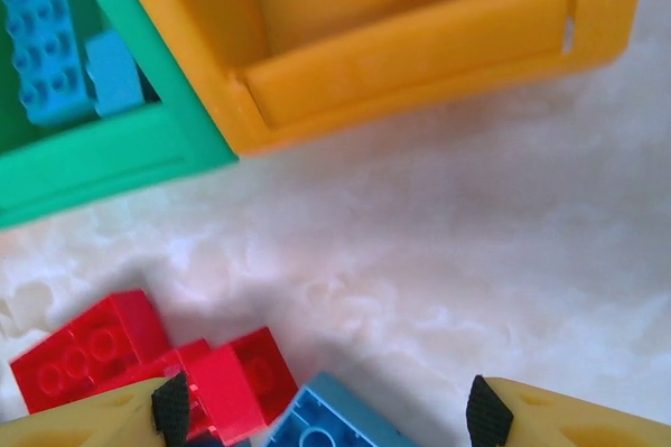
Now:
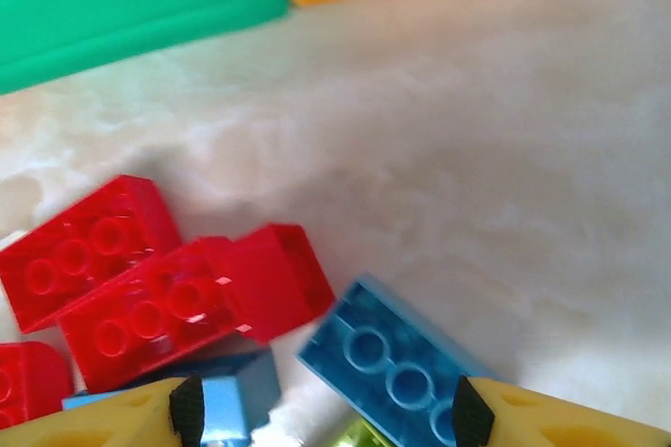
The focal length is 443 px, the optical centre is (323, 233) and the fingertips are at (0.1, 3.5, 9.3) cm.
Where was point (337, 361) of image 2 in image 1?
out of view
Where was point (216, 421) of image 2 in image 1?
out of view
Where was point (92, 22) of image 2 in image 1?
[81, 177]
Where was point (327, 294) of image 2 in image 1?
[291, 388]
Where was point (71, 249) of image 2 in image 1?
[73, 355]
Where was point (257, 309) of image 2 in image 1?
[227, 411]
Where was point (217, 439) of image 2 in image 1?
out of view
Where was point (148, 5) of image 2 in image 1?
[124, 163]
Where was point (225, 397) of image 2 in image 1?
out of view
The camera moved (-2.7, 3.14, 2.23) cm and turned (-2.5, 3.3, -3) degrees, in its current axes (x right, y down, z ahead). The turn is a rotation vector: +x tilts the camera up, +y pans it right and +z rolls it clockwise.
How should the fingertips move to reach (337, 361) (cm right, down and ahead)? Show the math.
In image 1: out of view, so can't triangulate
Depth by eye ≈ 13.8 cm
Right of the camera = (x - centre x) × depth / focal length = (337 - 323) × 13.8 / 443 = 0.4 cm
Down from the camera = (y - centre y) × depth / focal length = (361 - 233) × 13.8 / 443 = 4.0 cm
From the fingertips = (right, down, depth) - fingertips = (0.4, 4.0, 13.8) - (0.1, 3.5, 9.3) = (0.3, 0.5, 4.5) cm
Between the fingers? no
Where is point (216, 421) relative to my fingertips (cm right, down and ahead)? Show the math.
In image 1: out of view, so can't triangulate
Depth by eye ≈ 13.2 cm
Right of the camera = (x - centre x) × depth / focal length = (216 - 323) × 13.2 / 443 = -3.2 cm
Down from the camera = (y - centre y) × depth / focal length = (421 - 233) × 13.2 / 443 = 5.6 cm
From the fingertips = (right, down, depth) - fingertips = (-3.2, 5.6, 13.2) - (0.1, 3.5, 9.3) = (-3.3, 2.1, 3.9) cm
Between the fingers? no
